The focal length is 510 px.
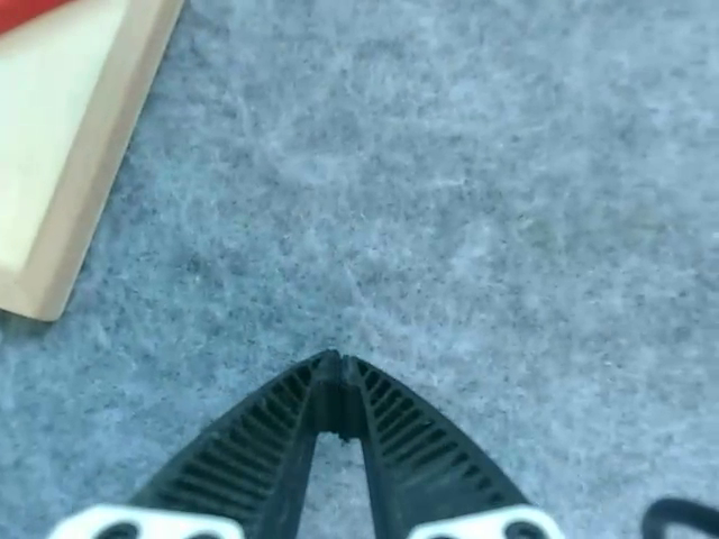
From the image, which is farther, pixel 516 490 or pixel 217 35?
pixel 217 35

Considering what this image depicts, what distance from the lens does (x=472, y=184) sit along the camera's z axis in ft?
0.448

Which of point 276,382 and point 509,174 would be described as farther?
point 509,174

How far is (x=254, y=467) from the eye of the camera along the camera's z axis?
8.8 cm

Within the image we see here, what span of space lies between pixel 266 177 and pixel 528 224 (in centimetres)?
7.2

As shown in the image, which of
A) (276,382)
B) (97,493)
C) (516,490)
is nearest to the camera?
(516,490)

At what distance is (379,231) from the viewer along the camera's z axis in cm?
13.7

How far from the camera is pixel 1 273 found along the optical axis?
13.4cm

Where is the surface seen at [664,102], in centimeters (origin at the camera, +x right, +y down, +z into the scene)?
(7.9, -4.5, 13.7)

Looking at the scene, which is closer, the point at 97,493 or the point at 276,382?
the point at 276,382

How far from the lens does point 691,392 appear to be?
0.128m

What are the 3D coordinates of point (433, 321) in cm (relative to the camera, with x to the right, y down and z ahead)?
(1.6, 1.4, 13.3)

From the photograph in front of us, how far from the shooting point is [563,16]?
143 mm

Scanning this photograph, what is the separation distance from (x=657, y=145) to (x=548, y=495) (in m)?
0.095

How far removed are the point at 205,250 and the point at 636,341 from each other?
11.6 centimetres

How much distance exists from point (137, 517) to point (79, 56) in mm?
130

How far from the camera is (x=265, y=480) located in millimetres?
85

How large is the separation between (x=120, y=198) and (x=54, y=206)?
0.016 metres

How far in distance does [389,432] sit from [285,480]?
0.81 inches

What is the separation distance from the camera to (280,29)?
14.6cm

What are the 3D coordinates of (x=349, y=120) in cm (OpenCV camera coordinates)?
(-0.6, -4.2, 14.1)

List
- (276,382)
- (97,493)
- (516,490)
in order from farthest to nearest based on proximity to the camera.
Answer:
(97,493) → (276,382) → (516,490)

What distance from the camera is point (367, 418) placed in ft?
0.330
